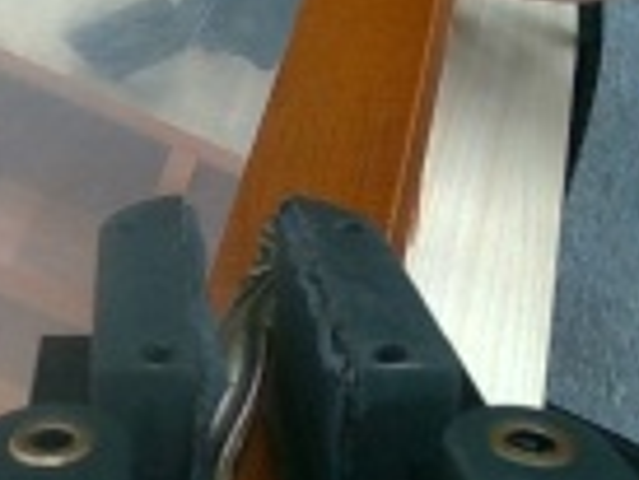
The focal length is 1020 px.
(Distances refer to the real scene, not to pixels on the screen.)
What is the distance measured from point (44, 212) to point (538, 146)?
0.281m

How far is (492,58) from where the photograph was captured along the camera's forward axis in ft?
1.482

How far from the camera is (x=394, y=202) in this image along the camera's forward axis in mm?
142

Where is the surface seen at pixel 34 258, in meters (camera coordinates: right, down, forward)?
(-0.055, 0.004, 0.189)

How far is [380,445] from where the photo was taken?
8.0cm

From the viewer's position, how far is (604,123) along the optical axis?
1.732 m

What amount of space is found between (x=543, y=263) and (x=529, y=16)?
13.3cm

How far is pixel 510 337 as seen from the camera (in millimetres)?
378

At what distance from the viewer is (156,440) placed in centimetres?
7.9

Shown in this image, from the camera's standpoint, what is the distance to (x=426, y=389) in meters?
0.080

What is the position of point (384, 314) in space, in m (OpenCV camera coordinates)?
(0.005, 0.006, 0.087)

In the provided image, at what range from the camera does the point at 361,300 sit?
89 millimetres

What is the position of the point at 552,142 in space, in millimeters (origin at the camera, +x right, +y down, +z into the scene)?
(93, -41, 441)

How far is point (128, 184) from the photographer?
0.191 meters
